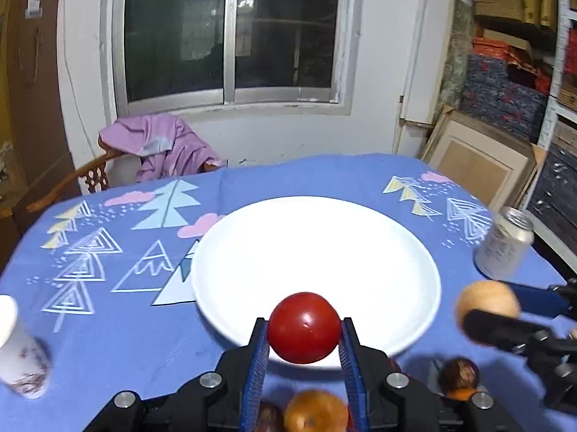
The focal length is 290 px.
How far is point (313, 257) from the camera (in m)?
0.340
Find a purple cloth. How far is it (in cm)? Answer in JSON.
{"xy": [171, 151], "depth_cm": 86.9}
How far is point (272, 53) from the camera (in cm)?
111.6
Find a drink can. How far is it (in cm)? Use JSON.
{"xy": [509, 238], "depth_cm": 28.8}
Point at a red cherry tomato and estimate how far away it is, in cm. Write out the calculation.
Location: (303, 332)
Edges: (278, 354), (329, 303)
Size in pixels = √((329 − 278)² + (354 − 303)²) = 72 px
Real size ≈ 2.9 cm
Distance = focal length × real size ÷ size in pixels = 290 × 2.9 ÷ 72 = 11.7 cm
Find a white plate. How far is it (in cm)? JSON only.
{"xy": [274, 249], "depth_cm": 34.2}
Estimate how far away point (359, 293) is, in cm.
29.8
